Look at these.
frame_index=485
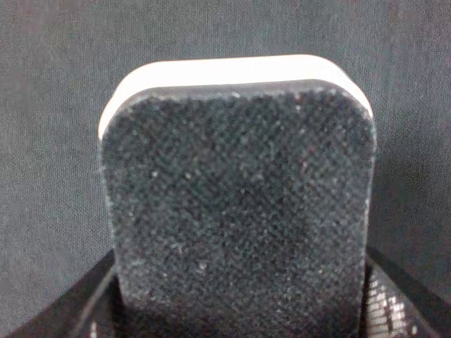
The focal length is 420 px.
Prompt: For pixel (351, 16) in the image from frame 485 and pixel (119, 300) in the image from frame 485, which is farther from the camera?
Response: pixel (351, 16) in the image from frame 485

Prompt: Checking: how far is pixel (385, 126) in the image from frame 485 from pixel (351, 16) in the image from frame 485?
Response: 76 millimeters

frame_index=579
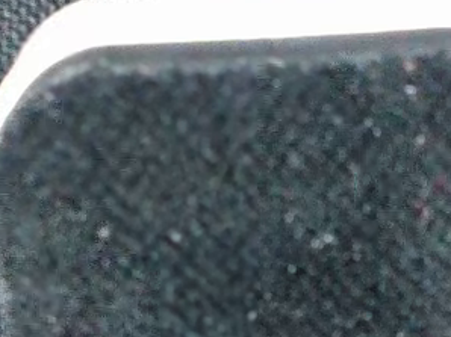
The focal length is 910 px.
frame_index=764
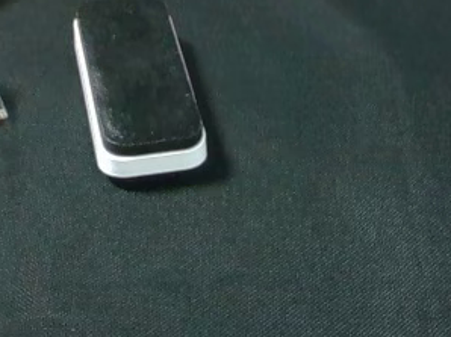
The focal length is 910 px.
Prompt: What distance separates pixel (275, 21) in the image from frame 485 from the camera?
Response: 278 millimeters

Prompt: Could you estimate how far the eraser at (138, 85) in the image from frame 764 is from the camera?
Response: 507 millimeters

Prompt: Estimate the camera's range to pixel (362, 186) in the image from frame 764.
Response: 499 millimeters

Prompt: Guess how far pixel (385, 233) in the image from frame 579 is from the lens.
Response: 89 millimeters

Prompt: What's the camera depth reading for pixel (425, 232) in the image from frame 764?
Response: 478 millimeters

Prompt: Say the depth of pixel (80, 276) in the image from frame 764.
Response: 450 millimeters

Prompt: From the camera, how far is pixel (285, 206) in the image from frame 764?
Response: 487 millimeters

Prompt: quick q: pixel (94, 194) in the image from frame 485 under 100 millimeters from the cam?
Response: nope

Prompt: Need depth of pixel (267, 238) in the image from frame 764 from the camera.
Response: 471 millimeters

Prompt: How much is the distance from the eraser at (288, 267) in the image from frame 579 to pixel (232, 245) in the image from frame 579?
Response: 6 millimeters

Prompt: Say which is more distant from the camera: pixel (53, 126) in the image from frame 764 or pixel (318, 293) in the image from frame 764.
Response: pixel (53, 126) in the image from frame 764

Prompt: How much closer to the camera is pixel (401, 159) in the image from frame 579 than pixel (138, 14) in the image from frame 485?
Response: 190 millimeters

